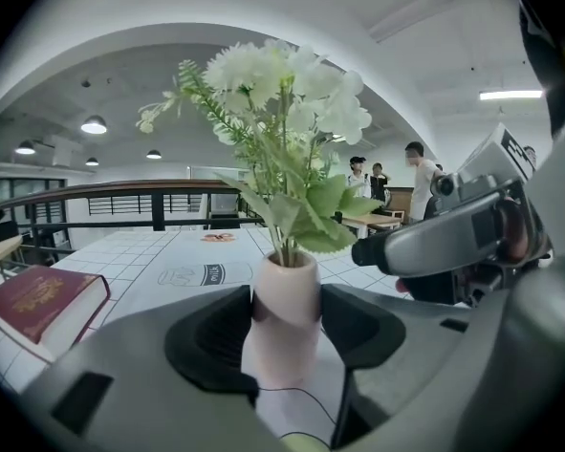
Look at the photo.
the spot at <348, 311> camera distance: 65 millimetres.
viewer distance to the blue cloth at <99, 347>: Can't see any blue cloth.
camera depth of the pink vase at <286, 324>: 86 millimetres.
